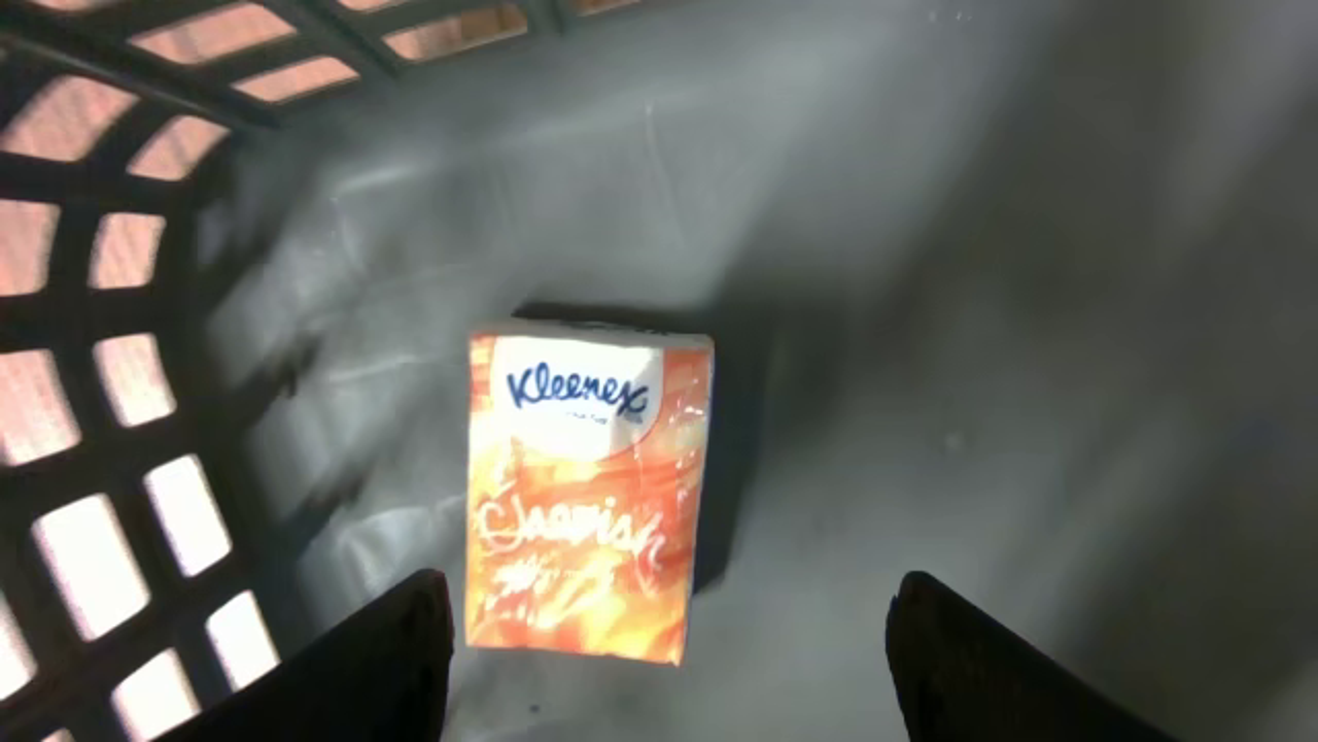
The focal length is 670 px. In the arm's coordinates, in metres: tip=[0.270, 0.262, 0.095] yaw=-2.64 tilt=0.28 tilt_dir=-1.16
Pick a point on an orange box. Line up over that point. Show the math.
Orange box: at (587, 392)
Spot straight below the gripper: (654, 504)
Gap right in the image: about -0.013 m
Gap up in the image: about 0.023 m
Image right, in the arm's axes = (cos(yaw), sin(yaw)) = (cos(-2.64), sin(-2.64)) = (-0.877, -0.481)
Image up, in the arm's axes = (-sin(yaw), cos(yaw)) = (0.481, -0.877)
Move = gap right * image right + gap up * image up = -0.013 * (-0.877, -0.481) + 0.023 * (0.481, -0.877) = (0.022, -0.014) m
Target = tip + move = (0.270, 0.262) + (0.022, -0.014) = (0.292, 0.248) m
Length of the move = sqrt(0.022^2 + (-0.014)^2) = 0.026 m
Lined up before the move (within 0.02 m)? 0.026 >= 0.02, so no
